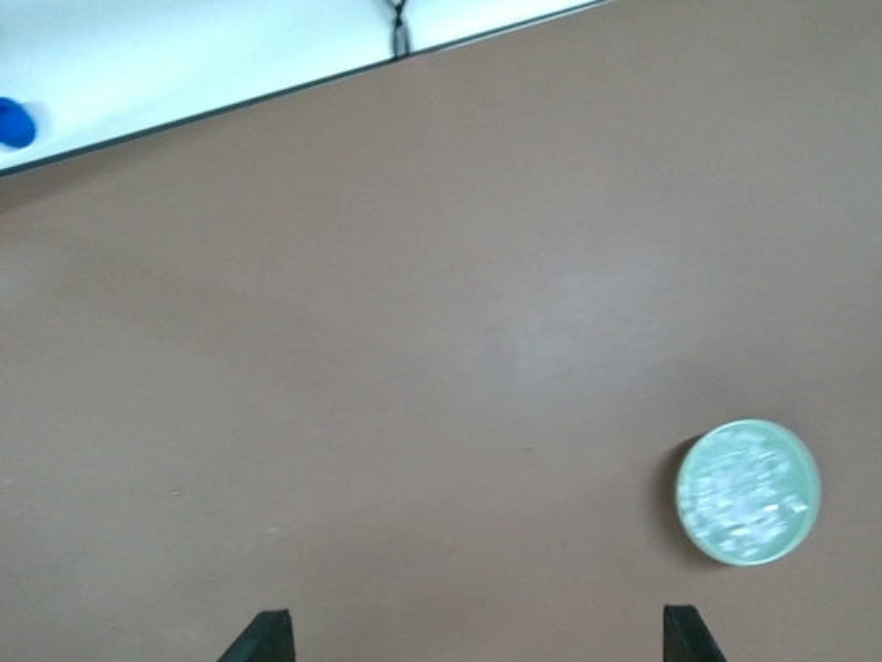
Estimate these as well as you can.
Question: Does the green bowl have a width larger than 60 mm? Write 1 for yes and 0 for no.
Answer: 1

